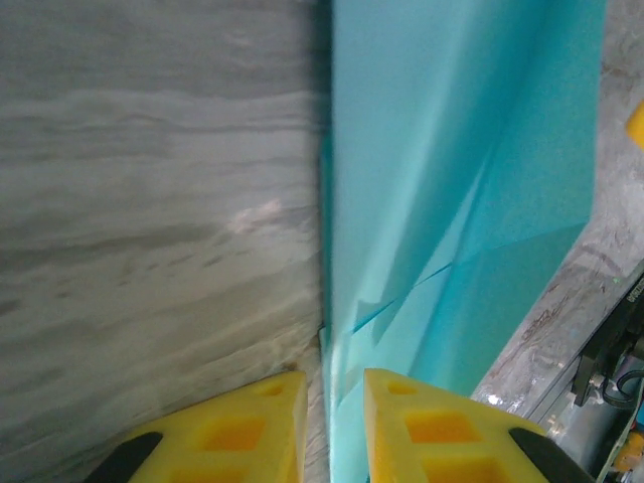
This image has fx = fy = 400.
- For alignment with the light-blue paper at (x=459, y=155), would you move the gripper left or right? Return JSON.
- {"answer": "right"}
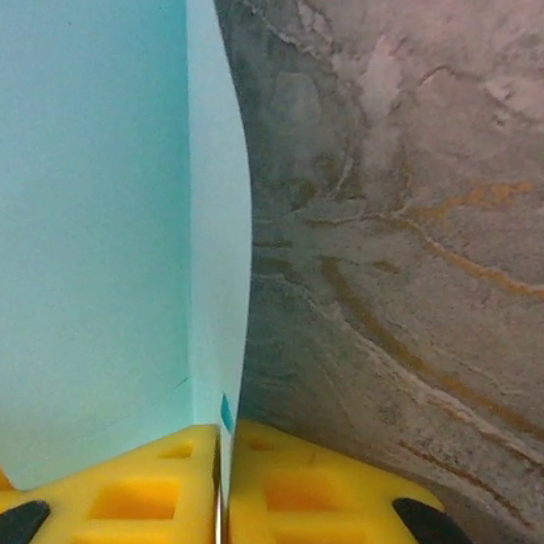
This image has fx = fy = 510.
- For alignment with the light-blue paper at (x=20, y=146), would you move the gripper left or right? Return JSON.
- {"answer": "left"}
